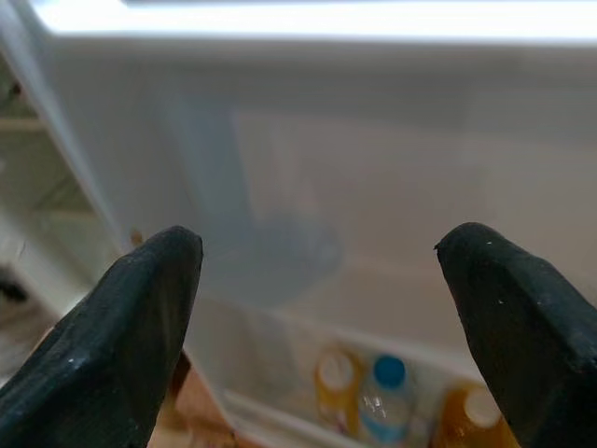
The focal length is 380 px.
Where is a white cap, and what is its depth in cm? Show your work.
Pixel: (481, 410)
Endpoints: (472, 391), (490, 426)
Size in the image = √((490 - 472)² + (426 - 391)²) = 39 px
Real size ≈ 3.4 cm
Distance from the camera = focal length × real size / size in the image = 380 × 3.4 / 39 = 33.1 cm
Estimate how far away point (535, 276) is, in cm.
6.8
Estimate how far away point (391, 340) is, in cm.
26.4
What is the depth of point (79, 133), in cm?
23.2
